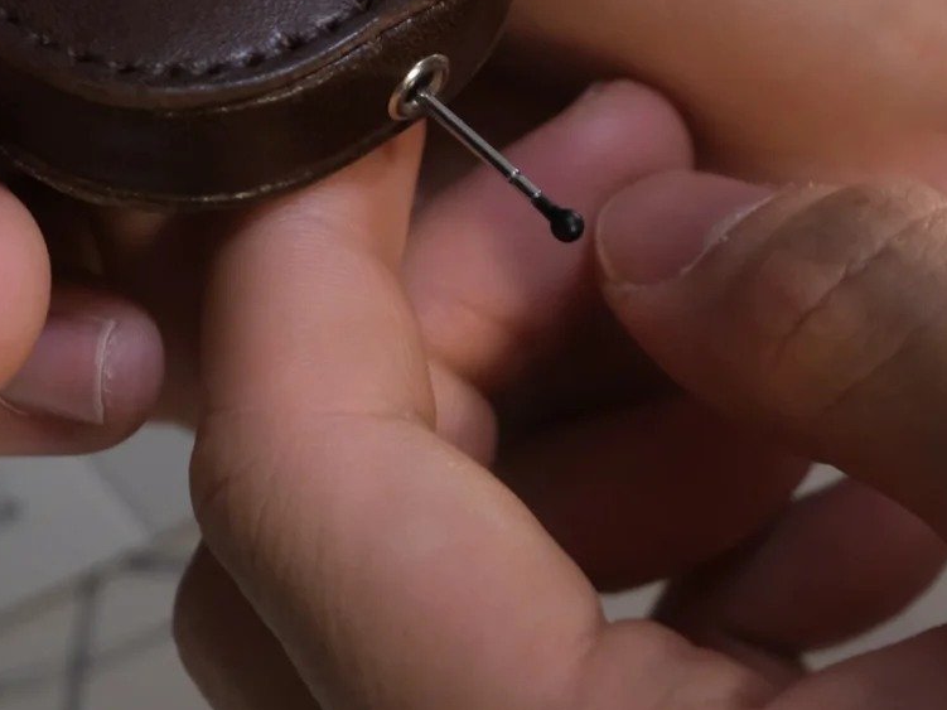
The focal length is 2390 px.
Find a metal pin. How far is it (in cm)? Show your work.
Location: (440, 114)
Opposite edges: (405, 76), (579, 237)
Span in the image = sqrt((579 - 405)^2 + (237 - 76)^2) = 237 px
True span ≈ 2.0 cm
Depth = focal length * true span / span in the image = 2390 * 2.0 / 237 = 20.2 cm
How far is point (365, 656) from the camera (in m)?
0.186
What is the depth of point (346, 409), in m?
0.199
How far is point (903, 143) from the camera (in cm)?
26.5
